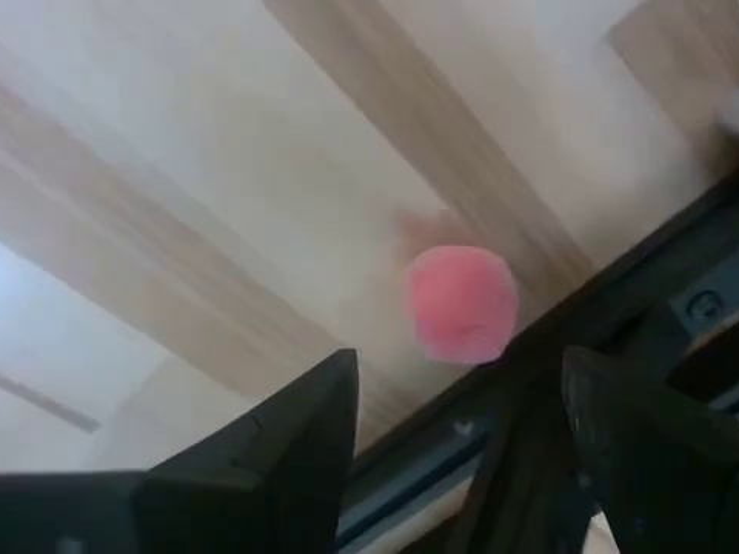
> Give me the range from the camera to the pink ball at (461, 303). Reply in plain English.
12.6 centimeters.
> How much distance separates the camera from the surface at (533, 251)? Reply in plain English.
14.3 centimeters, roughly.
> Tell me the distance from the viewpoint to the surface at (353, 343). Reply in plain English.
About 15.7 centimeters from the camera.
> Which has the larger depth value, the surface at (162, 347) or the surface at (256, 150)? Reply in plain English.
The surface at (162, 347), I'd say.
> How far is the surface at (533, 251) to the surface at (256, 150)? Reply in plain English.
That's roughly 8.2 centimeters.
> Work out how far the surface at (33, 228) is from the camera's viewpoint. Reply in plain English.
Its depth is about 13.5 centimeters.
> Estimate depth: the surface at (5, 282). Reply in plain English.
That's 14.2 centimeters.
